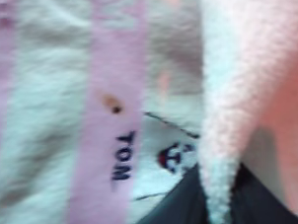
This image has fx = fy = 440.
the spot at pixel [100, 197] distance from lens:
7 inches
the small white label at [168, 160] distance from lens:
7 inches
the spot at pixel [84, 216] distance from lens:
7 inches
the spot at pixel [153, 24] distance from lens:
7 inches
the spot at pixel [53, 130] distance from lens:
7 inches
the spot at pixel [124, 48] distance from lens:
7 inches
